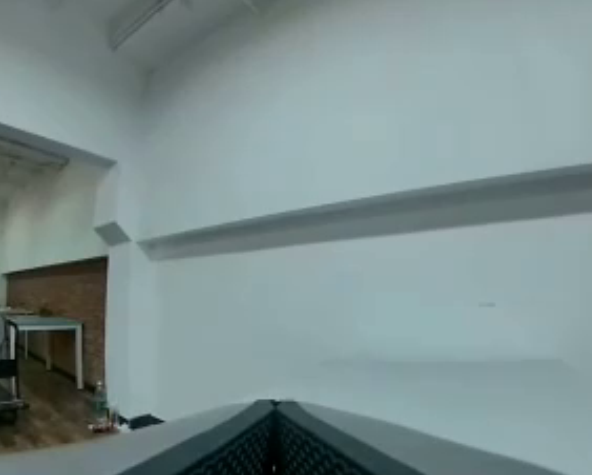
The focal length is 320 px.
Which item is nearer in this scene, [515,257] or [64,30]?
[515,257]

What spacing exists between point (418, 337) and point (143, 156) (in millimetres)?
2295

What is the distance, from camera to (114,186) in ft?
7.250

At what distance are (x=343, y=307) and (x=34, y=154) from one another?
4729mm

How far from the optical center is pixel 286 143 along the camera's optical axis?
1.590m

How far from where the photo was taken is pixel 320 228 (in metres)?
1.578

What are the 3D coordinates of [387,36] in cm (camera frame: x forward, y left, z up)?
(137.0, -44.4, 96.7)

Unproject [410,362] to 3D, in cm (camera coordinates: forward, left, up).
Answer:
(123.0, -48.1, -51.8)

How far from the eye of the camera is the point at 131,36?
2046 mm

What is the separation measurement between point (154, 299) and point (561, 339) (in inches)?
95.90

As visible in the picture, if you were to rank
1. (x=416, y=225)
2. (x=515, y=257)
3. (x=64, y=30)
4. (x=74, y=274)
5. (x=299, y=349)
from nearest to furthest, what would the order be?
(x=515, y=257) → (x=416, y=225) → (x=299, y=349) → (x=64, y=30) → (x=74, y=274)

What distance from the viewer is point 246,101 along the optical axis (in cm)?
178.9

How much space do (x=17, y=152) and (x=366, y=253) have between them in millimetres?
4914

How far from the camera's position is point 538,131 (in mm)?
995

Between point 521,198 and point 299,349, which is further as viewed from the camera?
point 299,349

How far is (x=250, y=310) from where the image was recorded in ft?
5.693

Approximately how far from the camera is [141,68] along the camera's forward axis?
2.424 metres
